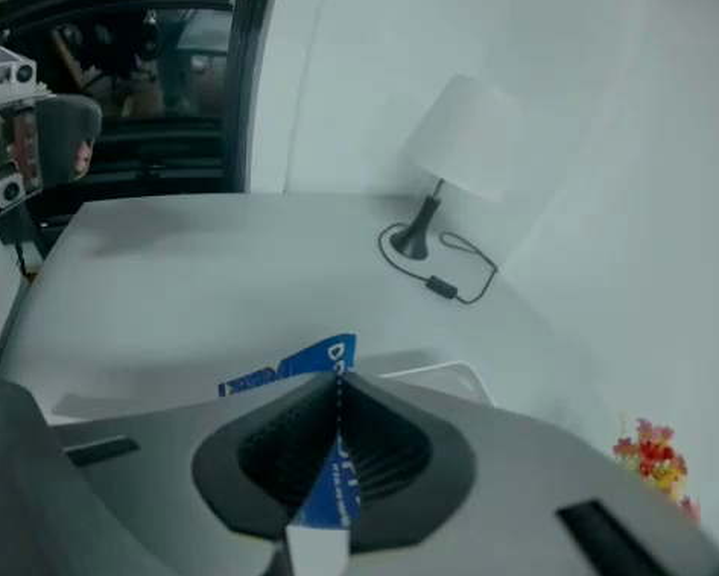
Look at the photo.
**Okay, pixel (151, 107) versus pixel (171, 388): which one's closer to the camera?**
pixel (171, 388)

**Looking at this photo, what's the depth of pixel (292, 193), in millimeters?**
559

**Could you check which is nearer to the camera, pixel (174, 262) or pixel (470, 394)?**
pixel (470, 394)

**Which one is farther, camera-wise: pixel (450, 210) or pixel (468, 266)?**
pixel (450, 210)

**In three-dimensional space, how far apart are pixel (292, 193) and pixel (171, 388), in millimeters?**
516

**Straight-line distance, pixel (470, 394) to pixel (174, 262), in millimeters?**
450

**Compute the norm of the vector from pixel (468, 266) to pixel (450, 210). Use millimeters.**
240

